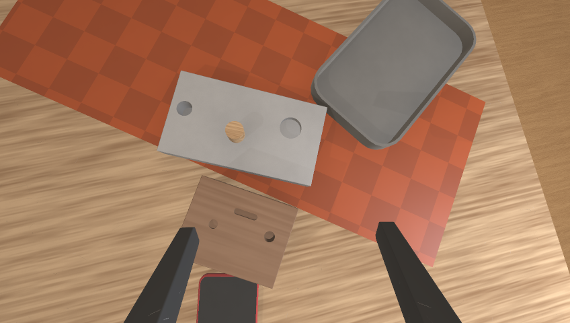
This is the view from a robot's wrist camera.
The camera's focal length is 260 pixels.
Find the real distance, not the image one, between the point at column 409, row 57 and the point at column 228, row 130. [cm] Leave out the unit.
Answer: 27.8
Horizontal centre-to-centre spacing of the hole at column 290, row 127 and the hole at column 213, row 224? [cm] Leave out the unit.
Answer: 13.5
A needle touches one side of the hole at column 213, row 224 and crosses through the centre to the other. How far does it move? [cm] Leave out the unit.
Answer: 0.9
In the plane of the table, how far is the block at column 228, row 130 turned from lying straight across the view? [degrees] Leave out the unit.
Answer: 13
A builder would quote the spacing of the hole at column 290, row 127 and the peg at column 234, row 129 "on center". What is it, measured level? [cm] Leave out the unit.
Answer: 6.6
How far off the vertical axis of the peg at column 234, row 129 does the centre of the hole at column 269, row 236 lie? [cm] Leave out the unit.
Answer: 11.8
